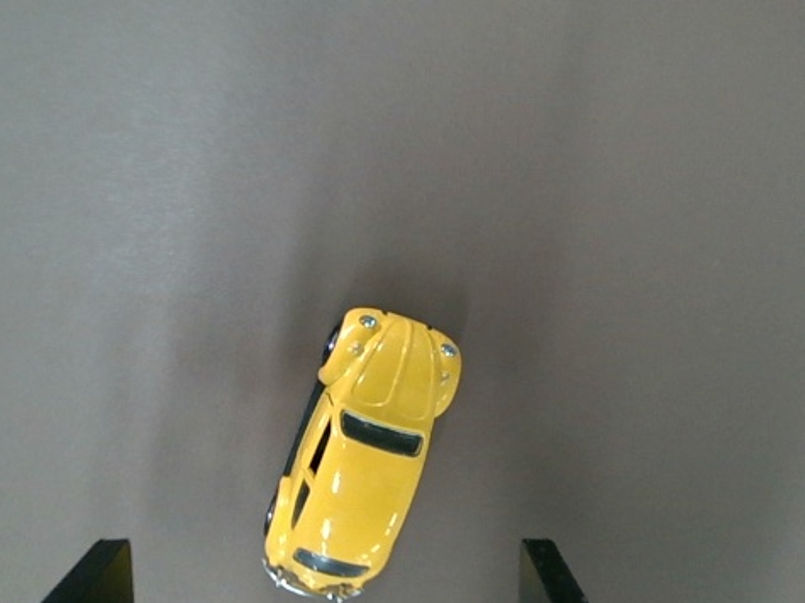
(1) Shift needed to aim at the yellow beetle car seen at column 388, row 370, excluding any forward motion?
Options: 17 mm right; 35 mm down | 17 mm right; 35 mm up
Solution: 17 mm right; 35 mm up
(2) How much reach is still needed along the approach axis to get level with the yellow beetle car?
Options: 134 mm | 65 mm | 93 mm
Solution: 65 mm
